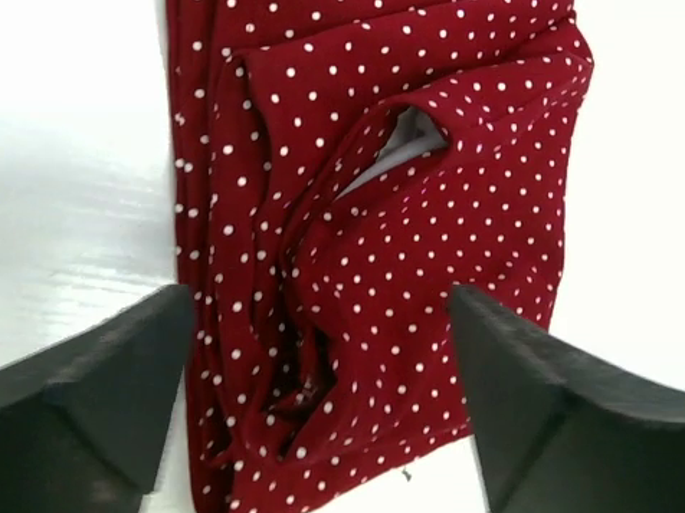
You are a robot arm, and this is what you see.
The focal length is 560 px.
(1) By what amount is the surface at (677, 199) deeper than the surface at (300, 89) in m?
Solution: 0.24 metres.
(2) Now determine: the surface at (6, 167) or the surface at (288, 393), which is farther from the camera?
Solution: The surface at (288, 393).
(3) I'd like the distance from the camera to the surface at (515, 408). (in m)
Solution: 0.10 metres.
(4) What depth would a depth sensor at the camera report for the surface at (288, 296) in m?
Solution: 0.23 metres.
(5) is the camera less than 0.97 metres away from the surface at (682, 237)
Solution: Yes.
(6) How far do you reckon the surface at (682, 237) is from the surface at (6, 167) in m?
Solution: 0.49 metres.
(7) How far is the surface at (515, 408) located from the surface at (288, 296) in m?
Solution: 0.14 metres.
